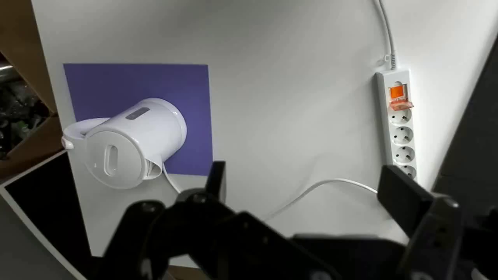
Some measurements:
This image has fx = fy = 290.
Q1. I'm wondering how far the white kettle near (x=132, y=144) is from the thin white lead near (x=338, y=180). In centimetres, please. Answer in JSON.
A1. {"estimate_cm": 44.4}

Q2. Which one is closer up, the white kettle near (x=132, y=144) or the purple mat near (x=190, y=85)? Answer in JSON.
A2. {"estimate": "white kettle"}

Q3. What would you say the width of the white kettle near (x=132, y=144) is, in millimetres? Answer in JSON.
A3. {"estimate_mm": 136}

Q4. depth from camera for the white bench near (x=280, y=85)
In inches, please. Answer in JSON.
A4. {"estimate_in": 23.2}

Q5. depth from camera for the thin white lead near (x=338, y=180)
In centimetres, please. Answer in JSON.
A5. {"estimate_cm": 65.2}

